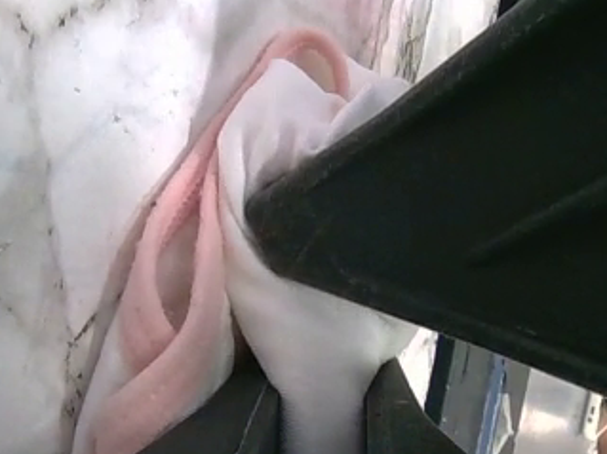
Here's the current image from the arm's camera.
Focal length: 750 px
I'd like the distance from the camera to the point at (533, 225). -> 0.093 metres
From the camera's point of view, which is nearer: the point at (453, 18) or the point at (446, 75)? -> the point at (446, 75)
Camera distance of the point at (482, 321)? -> 0.098 metres
What's the depth of the point at (573, 143) in this frame? -> 0.092 metres
